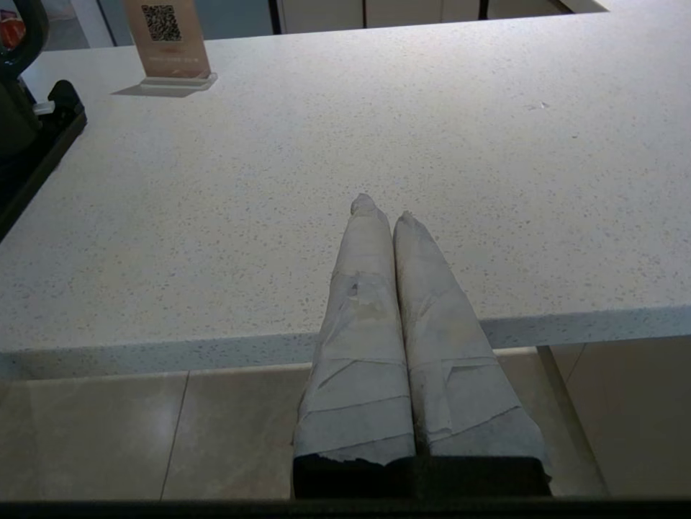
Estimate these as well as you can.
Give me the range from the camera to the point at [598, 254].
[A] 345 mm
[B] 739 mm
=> [A]
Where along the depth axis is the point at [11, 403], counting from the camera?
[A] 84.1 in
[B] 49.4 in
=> [B]
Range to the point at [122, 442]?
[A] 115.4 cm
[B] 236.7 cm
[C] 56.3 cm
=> [A]
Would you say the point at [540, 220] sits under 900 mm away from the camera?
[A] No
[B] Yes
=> [B]
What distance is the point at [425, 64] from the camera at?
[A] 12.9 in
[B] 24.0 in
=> [B]
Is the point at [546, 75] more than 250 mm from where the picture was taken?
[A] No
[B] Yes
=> [B]
